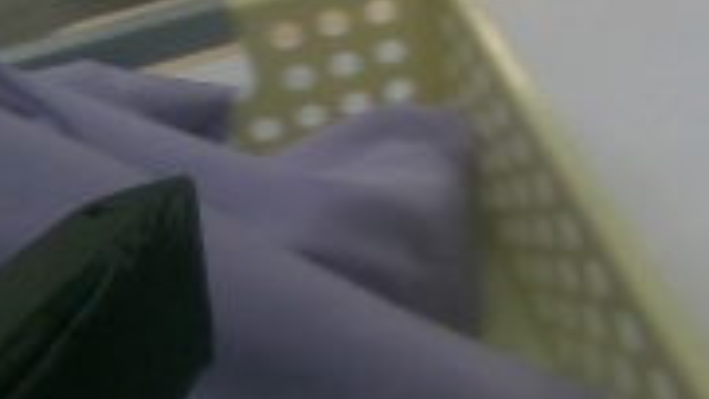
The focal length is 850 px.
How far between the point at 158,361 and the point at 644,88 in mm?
271

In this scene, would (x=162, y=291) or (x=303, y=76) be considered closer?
(x=162, y=291)

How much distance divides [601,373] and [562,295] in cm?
2.3

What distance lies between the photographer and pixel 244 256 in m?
0.18

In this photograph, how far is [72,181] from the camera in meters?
0.18

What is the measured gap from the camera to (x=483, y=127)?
0.24 metres

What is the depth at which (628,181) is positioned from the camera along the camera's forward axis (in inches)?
11.31

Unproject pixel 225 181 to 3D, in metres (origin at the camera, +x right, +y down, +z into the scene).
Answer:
(-0.028, -0.004, 0.200)

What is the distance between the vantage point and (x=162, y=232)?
0.291 ft

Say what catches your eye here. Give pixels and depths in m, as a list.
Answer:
- basket [558,256]: 0.204 m

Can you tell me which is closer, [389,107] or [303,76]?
[389,107]

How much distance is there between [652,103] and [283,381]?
0.20m

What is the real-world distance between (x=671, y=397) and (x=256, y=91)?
6.55 inches

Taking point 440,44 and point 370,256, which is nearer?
point 370,256

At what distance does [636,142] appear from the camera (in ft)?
0.98

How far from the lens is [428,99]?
0.28 m

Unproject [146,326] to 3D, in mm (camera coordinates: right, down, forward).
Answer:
(-19, 12, 86)

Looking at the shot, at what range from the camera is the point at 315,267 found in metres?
0.19
